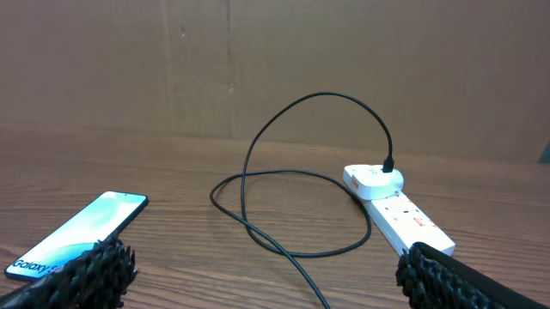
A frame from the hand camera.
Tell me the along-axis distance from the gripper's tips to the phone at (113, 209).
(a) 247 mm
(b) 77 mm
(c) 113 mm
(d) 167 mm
a

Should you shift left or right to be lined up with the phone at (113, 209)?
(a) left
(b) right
a

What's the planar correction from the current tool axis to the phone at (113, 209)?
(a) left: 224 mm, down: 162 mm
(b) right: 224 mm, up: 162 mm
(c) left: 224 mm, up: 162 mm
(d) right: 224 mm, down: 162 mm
a

